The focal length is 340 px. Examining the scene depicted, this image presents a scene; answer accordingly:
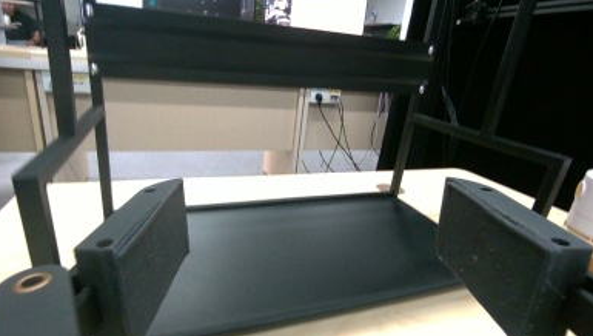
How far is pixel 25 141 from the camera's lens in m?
1.284

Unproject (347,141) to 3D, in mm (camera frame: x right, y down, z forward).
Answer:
(264, -140, 1766)

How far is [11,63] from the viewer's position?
1.185 metres

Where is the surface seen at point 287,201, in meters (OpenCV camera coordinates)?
(-0.011, 0.039, 0.394)

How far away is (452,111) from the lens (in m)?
1.316

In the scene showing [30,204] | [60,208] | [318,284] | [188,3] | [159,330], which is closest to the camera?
[30,204]

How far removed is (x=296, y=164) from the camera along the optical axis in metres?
1.693

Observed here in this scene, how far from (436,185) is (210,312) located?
0.445 meters

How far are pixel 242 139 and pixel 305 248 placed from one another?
1299 mm

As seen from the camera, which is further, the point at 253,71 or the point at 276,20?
the point at 276,20

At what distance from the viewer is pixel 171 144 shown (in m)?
1.470

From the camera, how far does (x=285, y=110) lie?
62.17 inches

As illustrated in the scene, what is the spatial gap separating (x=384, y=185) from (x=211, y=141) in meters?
1.137

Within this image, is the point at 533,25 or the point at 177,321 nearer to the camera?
the point at 177,321

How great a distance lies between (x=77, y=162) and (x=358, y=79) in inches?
62.20

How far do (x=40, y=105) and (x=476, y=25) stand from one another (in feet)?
5.388

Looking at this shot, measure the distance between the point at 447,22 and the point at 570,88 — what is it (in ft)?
1.511

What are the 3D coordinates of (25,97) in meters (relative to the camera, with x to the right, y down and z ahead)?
(-1.031, -0.267, 1.235)

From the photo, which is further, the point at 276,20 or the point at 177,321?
the point at 276,20

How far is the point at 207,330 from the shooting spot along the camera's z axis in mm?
204

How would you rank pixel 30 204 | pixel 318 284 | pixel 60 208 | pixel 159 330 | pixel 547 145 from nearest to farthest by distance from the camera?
pixel 30 204 < pixel 159 330 < pixel 318 284 < pixel 60 208 < pixel 547 145

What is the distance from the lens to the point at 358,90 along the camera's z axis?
37.1 cm

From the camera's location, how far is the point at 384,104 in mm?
1741
